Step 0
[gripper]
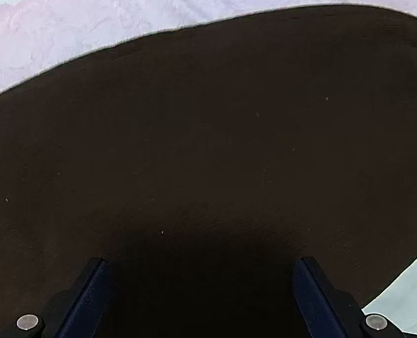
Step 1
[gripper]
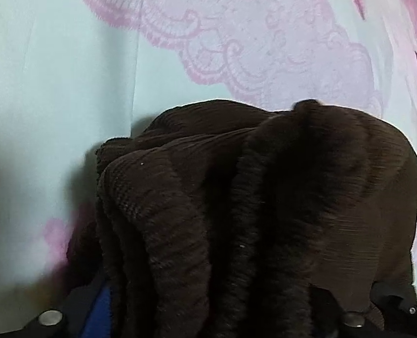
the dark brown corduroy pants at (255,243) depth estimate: 8.6 centimetres
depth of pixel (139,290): 8.4 centimetres
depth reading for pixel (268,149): 9.1 centimetres
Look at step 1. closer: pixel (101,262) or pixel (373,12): pixel (101,262)
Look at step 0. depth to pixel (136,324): 12.4 centimetres
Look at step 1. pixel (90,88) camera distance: 11.7 centimetres
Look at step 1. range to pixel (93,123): 11.9 centimetres
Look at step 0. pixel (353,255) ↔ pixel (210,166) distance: 8.4 centimetres
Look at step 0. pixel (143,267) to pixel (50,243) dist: 4.9 centimetres
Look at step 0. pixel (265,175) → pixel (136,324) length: 9.2 centimetres
